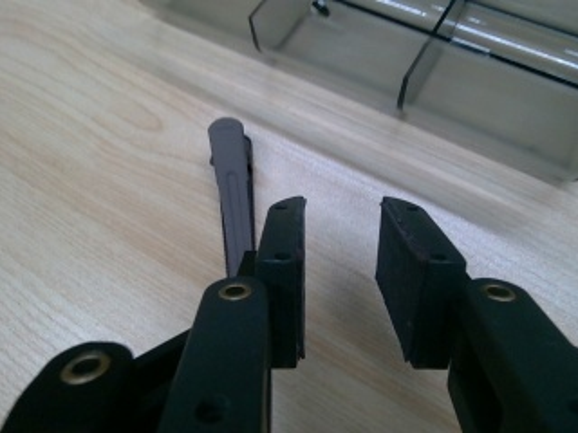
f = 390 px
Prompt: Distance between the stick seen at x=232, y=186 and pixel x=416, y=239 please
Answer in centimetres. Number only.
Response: 7.1

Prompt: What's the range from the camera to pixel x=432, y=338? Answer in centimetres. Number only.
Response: 7.5

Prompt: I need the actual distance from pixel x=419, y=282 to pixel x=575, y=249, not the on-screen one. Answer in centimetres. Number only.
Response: 8.0

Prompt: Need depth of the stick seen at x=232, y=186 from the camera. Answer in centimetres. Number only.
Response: 13.2

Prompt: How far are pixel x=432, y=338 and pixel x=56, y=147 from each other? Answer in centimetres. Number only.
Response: 15.2

